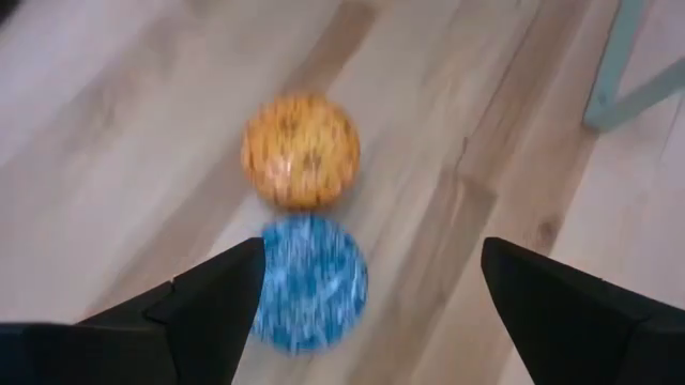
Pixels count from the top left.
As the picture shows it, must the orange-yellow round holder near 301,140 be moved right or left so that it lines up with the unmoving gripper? right
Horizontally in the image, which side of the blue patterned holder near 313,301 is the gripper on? right
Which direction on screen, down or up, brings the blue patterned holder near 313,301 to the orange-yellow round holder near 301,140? up
